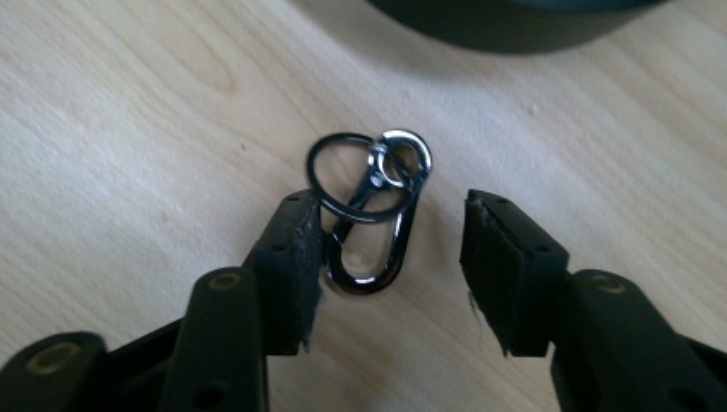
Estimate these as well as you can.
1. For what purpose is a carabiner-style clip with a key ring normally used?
Holding and attaching keys.
2. Need to know if the point at <372, 354> is further from the camera than the point at <316, 237>.
Yes.
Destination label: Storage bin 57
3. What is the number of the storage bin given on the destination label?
The destination label gives storage bin number 57.
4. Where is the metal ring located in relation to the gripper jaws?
Between them, closer to the left jaw.
5. Estimate how far from the lens the shiny metal clip at <378, 227> is. Measure in inches.
4.4 in.
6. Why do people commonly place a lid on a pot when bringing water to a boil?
A lid retains heat and steam, which helps the water boil more quickly.
7. At what distance from the camera does the point at <26, 54> appear in inches?
3.8 in.
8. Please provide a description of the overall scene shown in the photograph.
A shiny metal carabiner-style clip with a ring attached lies on a light surface with a wood-grain pattern. The two black jaws of a gripper are open on either side of it. Part of a dark, rounded object is visible at the top edge of the view.
